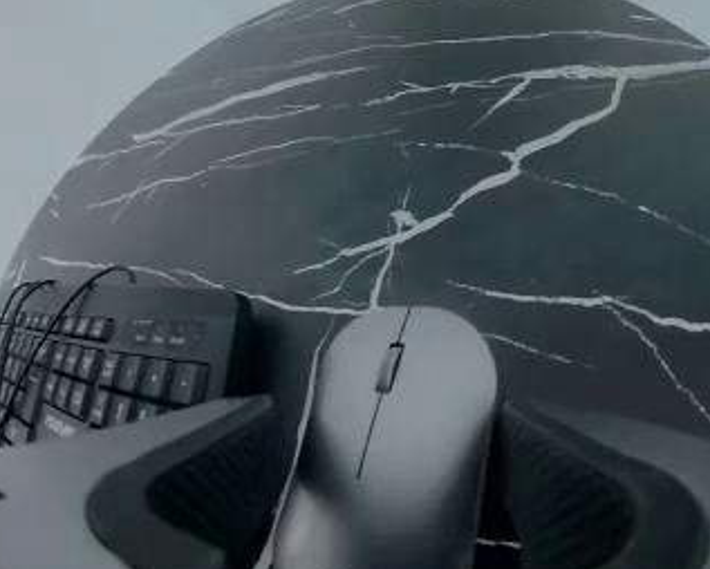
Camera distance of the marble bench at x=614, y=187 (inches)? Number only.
4.9
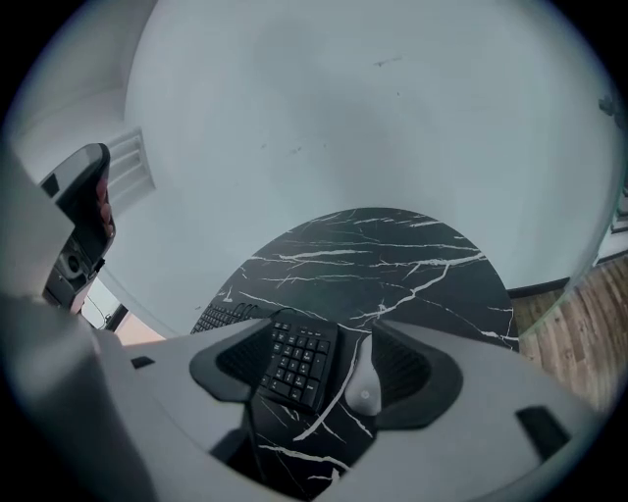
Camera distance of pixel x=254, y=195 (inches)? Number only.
27.9
